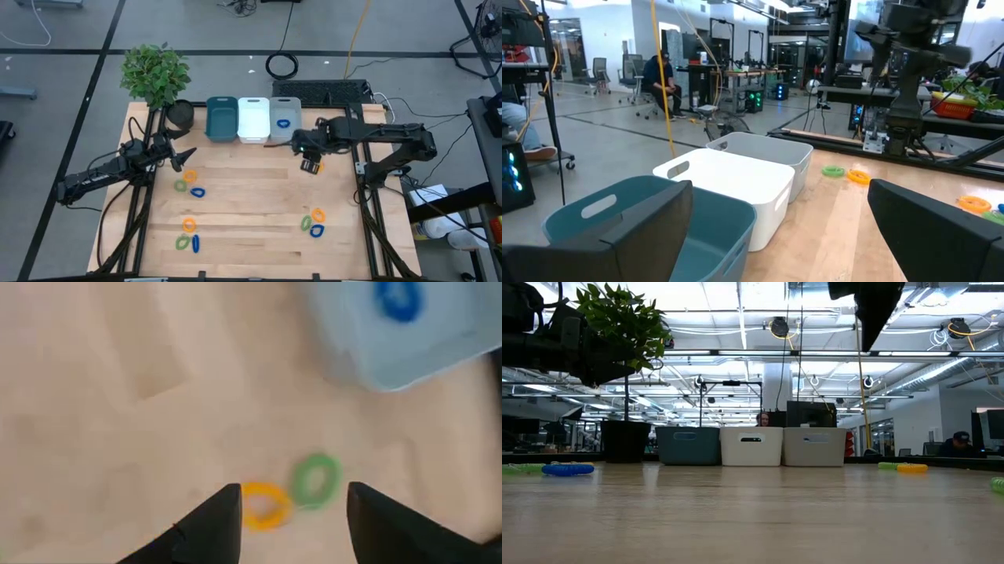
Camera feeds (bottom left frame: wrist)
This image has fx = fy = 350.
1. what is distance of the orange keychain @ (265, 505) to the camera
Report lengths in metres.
Maybe 0.317 metres.
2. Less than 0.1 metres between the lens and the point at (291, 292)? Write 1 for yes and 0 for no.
0
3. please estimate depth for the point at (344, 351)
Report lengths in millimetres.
Around 268 millimetres.
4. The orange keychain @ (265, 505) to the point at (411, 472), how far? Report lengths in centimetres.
About 15.7 centimetres, straight-line.
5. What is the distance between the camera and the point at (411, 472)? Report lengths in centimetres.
Approximately 35.0 centimetres.
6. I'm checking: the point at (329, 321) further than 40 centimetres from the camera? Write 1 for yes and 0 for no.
0
